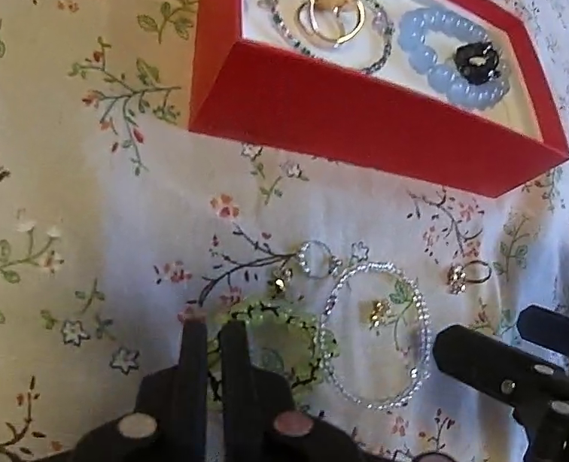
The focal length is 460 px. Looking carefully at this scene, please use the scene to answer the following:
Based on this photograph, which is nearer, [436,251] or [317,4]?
[317,4]

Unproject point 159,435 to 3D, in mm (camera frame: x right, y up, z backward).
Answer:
(-22, -38, -78)

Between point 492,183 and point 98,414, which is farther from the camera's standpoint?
point 492,183

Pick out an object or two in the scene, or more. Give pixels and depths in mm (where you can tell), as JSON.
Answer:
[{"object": "thin green beaded bracelet", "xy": [275, 10]}, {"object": "pale blue bead bracelet", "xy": [445, 71]}, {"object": "clear bead bracelet", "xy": [374, 339]}, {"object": "red jewelry box", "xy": [351, 122], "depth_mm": 173}, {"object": "green bead bracelet", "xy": [281, 350]}]

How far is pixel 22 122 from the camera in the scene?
14.9cm

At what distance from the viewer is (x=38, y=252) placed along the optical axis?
141 mm

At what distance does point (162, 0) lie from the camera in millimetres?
185

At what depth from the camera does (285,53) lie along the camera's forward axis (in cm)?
13.5

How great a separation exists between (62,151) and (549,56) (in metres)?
0.38

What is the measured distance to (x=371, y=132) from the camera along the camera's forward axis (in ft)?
0.59

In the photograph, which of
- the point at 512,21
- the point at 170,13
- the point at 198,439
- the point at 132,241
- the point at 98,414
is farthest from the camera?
the point at 512,21

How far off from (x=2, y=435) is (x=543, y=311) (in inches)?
9.69

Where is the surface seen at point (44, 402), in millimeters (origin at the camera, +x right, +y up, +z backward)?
(-76, -57, -128)

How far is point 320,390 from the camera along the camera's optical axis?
0.564 ft

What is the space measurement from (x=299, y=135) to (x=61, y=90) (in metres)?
0.10

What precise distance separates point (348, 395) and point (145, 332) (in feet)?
0.28

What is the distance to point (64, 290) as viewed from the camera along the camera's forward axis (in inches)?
5.55

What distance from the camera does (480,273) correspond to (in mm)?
227
